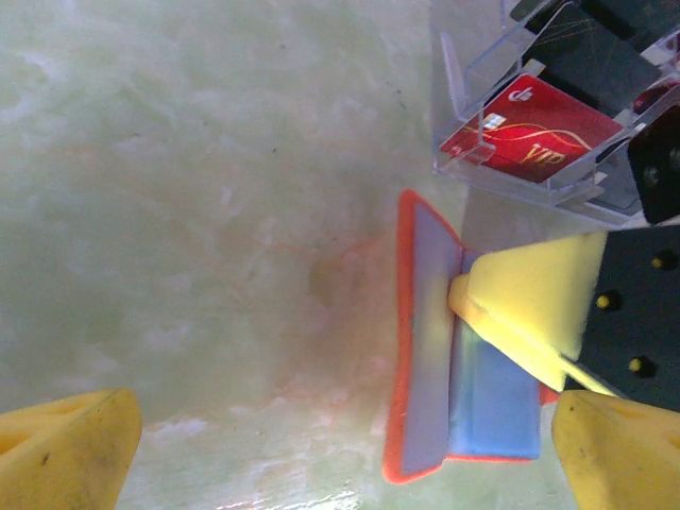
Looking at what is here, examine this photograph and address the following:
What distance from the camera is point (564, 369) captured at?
11.4 centimetres

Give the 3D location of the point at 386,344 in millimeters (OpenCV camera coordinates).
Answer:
(21, 40, 186)

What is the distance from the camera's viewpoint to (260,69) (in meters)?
0.172

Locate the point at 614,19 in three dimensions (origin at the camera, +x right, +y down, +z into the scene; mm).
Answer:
(130, -111, 196)

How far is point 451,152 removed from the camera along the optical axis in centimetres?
22.0

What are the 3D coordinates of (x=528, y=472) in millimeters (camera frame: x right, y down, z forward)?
(102, 118, 225)

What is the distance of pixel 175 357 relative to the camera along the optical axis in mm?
140

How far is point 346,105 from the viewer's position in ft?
0.631

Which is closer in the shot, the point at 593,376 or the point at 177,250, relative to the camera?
the point at 593,376

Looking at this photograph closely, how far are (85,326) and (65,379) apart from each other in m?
0.016

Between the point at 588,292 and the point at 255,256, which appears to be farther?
the point at 255,256

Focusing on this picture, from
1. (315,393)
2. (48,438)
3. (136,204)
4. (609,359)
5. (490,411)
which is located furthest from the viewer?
(490,411)

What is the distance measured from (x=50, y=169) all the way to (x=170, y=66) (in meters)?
0.056

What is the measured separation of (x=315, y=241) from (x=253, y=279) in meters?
0.031

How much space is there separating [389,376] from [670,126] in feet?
0.511

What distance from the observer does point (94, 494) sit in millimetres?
79

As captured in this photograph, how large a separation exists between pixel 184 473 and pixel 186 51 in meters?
0.150

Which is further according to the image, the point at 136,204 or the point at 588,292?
the point at 136,204

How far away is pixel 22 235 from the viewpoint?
122mm

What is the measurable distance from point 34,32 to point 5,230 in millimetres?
64

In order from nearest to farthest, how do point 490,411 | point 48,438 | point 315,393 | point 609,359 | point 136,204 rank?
point 48,438
point 609,359
point 136,204
point 315,393
point 490,411

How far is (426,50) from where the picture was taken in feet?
0.743

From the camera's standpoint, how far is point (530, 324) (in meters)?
0.116
